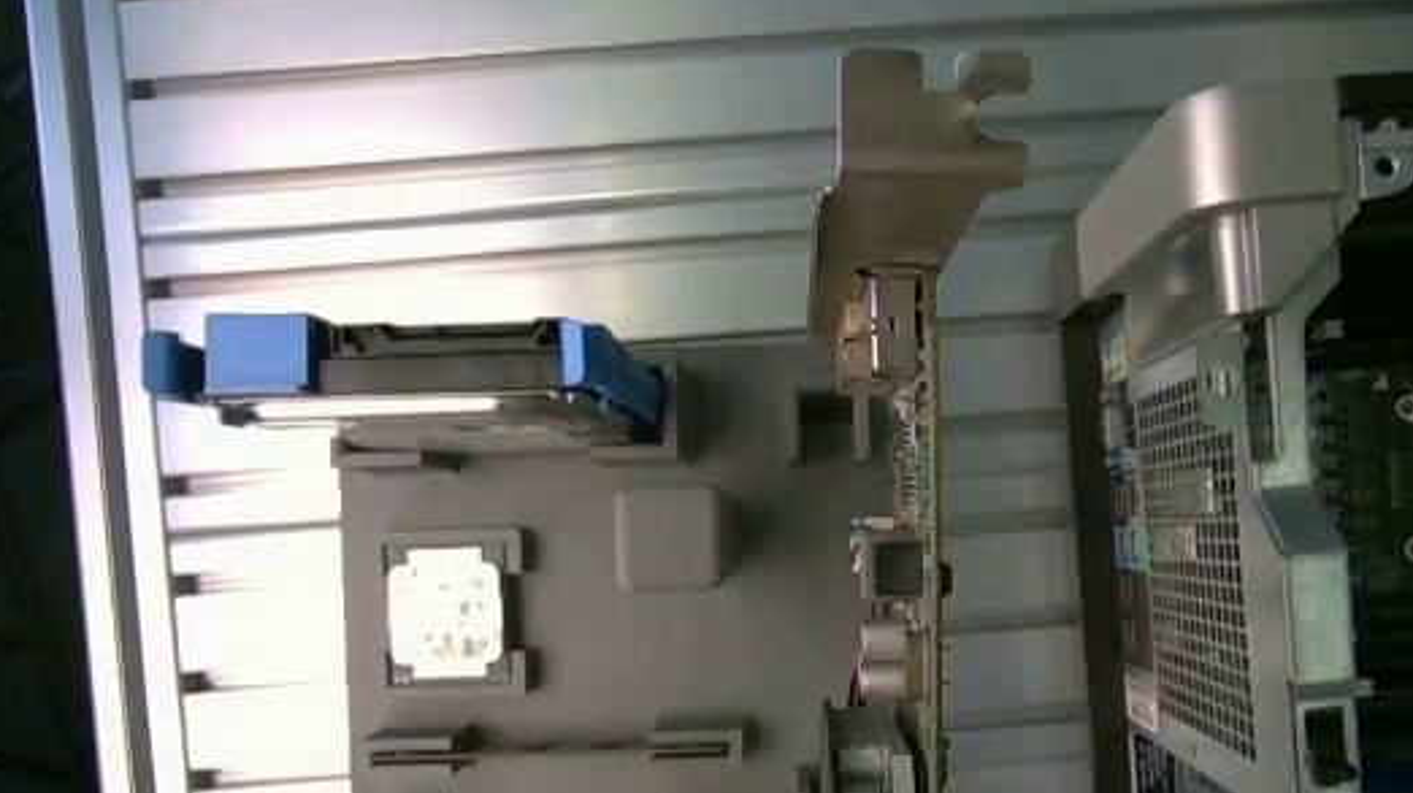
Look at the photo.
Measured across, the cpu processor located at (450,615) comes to 0.050 meters.
